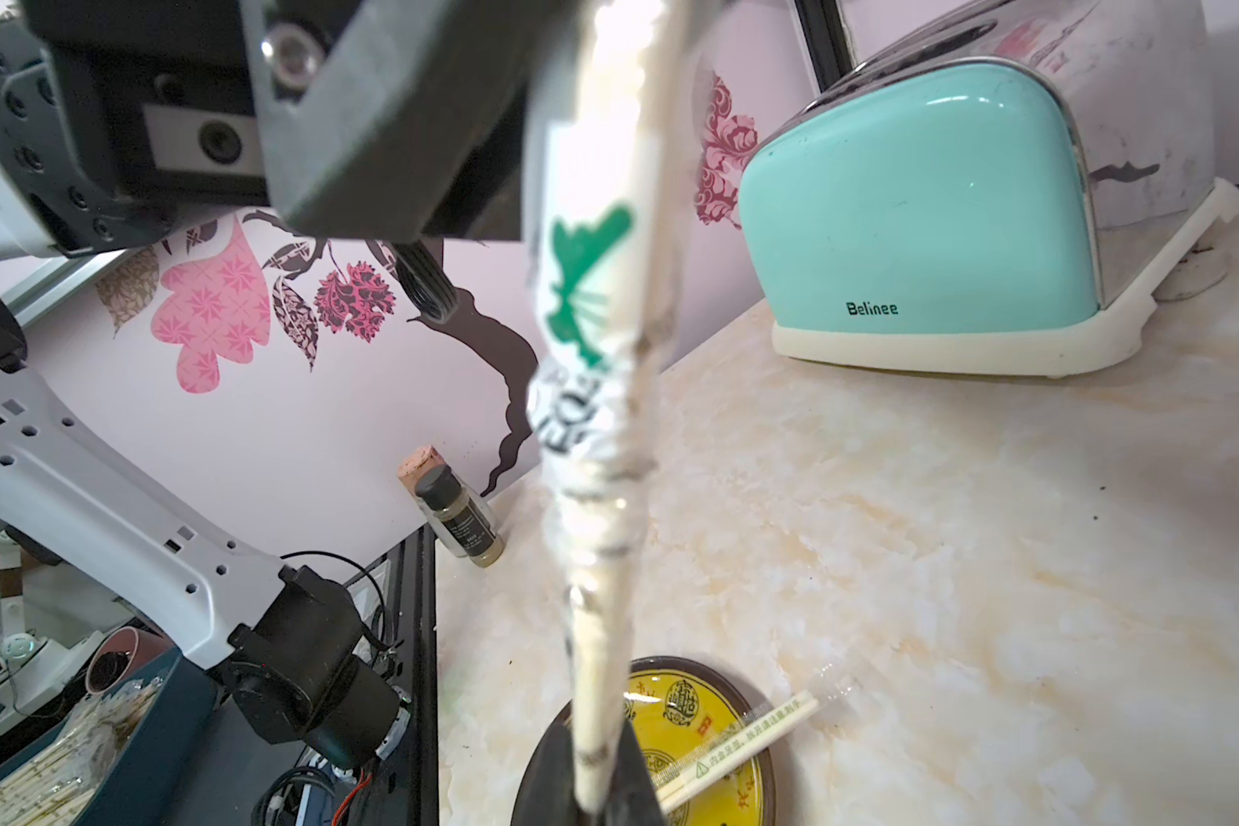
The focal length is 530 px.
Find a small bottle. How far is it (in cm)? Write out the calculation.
Pixel: (460, 522)
Edge pixels: (425, 472), (497, 558)
Apparent span = √((497 − 425)² + (558 − 472)²) = 112 px
True span ≈ 11.3 cm
Depth = focal length × true span / apparent span = 530 × 11.3 / 112 = 53.5 cm
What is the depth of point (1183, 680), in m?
0.209
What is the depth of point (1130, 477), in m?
0.277
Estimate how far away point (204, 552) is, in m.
0.336
